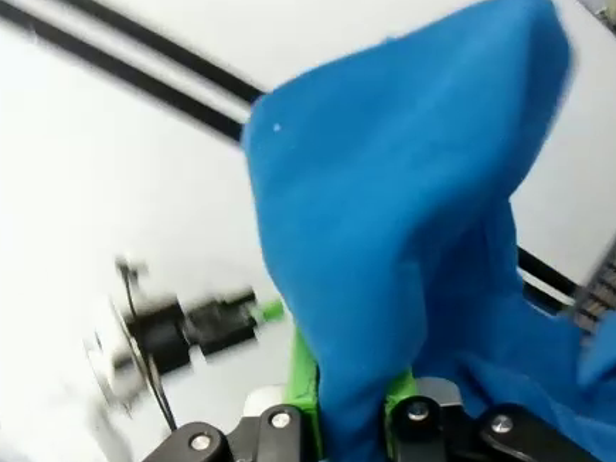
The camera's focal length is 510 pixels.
In this picture, how far from the camera is point <276, 44>? Round it. Write numbers in words.
eighty-one centimetres
please estimate depth for point <23, 106>
Round it. Write numbers in words.
sixty-nine centimetres
I want to know how far point <588, 257> is from the camera. Round it. Write numbers in words.
one hundred seven centimetres
How far would I have to move to get from point <588, 257> to point <89, 251> in a straight line? Round it. Write numbers in words.
one hundred four centimetres
What depth would a depth sensor at the camera report for point <562, 197>? Round it. Write numbers in words.
one hundred five centimetres
What depth would a depth sensor at the camera report for point <551, 269>? Round it. Write numbers in words.
one hundred two centimetres
